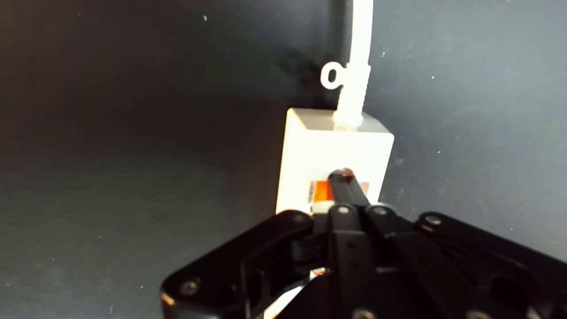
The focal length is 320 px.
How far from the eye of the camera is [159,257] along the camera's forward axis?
22.1 cm

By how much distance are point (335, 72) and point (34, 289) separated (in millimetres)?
237

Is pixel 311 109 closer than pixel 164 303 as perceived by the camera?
No

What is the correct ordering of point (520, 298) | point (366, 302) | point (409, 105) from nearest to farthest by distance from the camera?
point (366, 302) → point (520, 298) → point (409, 105)

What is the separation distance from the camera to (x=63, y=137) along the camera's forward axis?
17.6 centimetres

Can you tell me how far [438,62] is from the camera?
19.3 centimetres

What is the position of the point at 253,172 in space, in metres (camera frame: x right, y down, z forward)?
(-0.020, 0.007, 0.205)

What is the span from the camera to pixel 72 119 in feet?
0.566

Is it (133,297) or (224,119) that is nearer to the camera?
(224,119)

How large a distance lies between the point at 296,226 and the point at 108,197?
0.449ft

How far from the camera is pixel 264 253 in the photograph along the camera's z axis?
0.329 feet

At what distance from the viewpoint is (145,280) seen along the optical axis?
0.228m

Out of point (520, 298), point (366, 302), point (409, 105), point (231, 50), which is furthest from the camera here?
point (409, 105)

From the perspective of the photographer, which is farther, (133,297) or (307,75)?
(133,297)

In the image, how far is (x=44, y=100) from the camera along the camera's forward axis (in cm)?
16.6

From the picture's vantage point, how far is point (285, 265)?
0.125m

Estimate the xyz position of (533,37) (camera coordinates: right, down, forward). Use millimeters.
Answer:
(150, -75, 197)

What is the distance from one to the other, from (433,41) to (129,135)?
180mm

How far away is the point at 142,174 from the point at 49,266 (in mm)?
92

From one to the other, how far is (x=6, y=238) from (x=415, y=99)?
263 millimetres

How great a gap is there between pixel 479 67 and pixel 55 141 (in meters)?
0.250

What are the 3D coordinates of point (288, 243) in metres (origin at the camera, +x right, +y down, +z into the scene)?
(0.001, 0.028, 0.111)

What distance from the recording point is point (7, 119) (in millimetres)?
167
